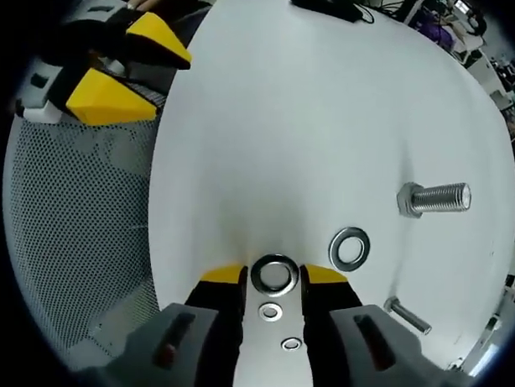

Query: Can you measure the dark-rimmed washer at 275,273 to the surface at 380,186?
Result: around 0.111 meters
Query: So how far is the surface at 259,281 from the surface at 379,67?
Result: around 0.255 meters
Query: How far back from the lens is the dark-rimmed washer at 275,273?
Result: around 0.124 meters
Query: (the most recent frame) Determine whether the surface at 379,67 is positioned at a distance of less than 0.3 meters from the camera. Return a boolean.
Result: true
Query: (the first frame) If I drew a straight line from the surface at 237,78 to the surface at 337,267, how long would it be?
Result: around 0.186 meters
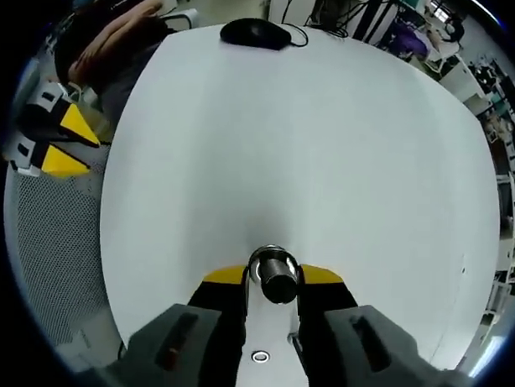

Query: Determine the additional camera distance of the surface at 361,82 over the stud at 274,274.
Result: around 0.107 meters
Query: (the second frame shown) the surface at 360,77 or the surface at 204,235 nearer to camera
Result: the surface at 204,235
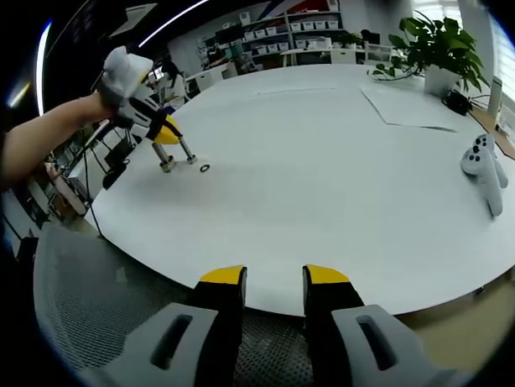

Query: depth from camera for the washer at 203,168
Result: around 0.310 meters
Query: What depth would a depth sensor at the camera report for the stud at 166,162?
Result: around 0.339 meters
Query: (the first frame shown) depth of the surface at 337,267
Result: around 0.119 meters
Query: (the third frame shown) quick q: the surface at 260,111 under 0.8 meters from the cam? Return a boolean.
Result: true
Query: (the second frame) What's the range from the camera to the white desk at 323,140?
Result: around 0.168 meters
